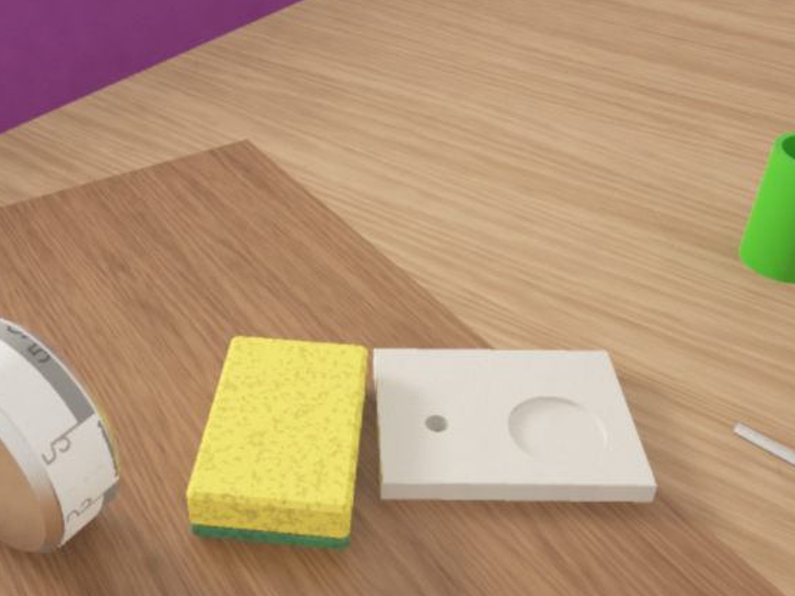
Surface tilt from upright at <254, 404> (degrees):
90 degrees
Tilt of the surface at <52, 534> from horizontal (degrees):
78 degrees
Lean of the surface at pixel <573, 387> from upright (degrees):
90 degrees
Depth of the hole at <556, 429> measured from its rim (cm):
0.3 cm
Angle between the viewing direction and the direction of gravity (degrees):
53 degrees
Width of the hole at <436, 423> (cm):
1.0 cm
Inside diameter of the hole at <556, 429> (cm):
4.0 cm
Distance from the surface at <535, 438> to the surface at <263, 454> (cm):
11.6 cm
